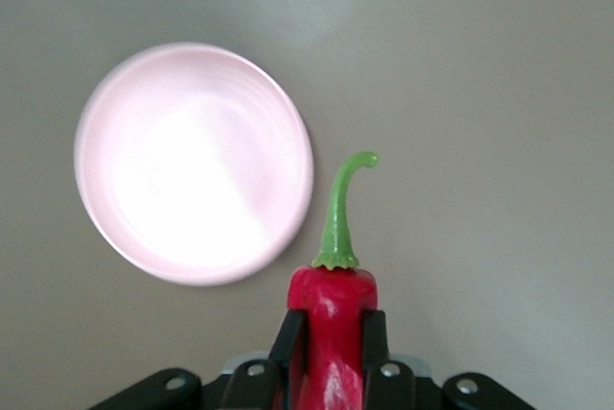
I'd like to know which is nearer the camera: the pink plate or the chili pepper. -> The chili pepper
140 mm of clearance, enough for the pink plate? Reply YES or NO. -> NO
